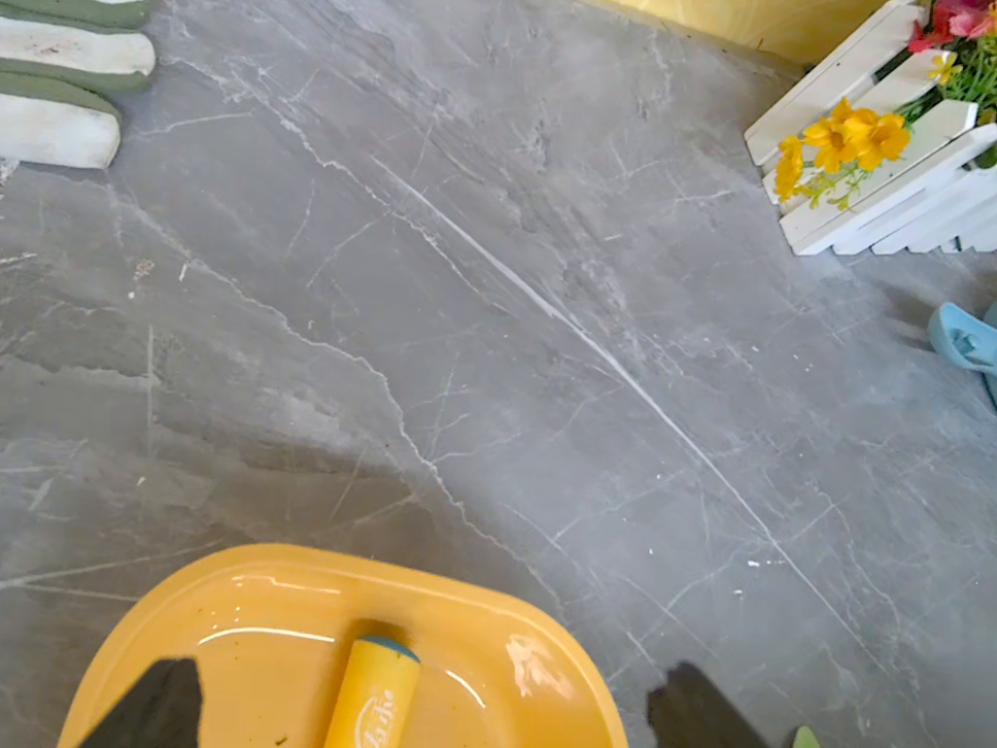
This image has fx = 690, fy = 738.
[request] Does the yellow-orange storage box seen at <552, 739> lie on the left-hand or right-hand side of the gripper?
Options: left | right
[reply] right
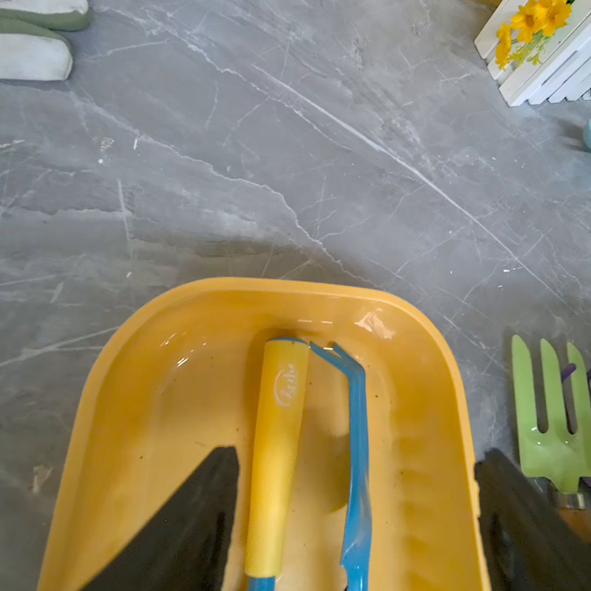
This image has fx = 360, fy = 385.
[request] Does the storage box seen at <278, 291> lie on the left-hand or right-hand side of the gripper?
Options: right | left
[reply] left
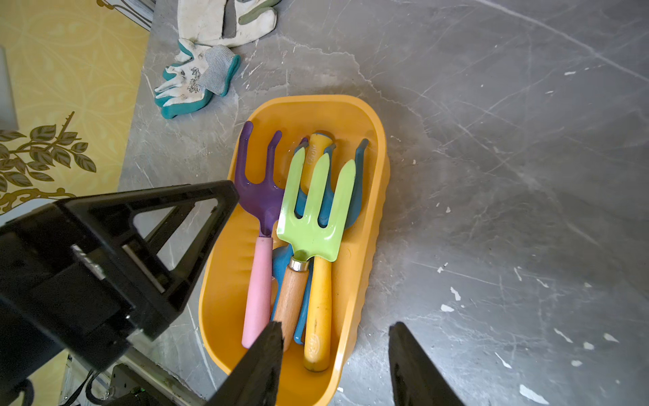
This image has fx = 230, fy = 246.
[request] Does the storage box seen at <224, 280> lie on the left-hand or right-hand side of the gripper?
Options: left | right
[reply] left
